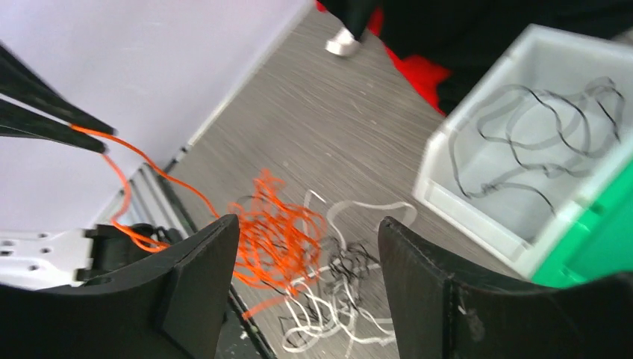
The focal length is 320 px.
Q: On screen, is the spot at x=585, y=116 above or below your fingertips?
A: above
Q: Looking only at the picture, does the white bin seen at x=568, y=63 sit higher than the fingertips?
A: yes
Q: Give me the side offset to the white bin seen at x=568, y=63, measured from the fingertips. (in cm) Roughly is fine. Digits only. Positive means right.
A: 22
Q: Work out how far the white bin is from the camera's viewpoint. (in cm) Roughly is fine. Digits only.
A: 28
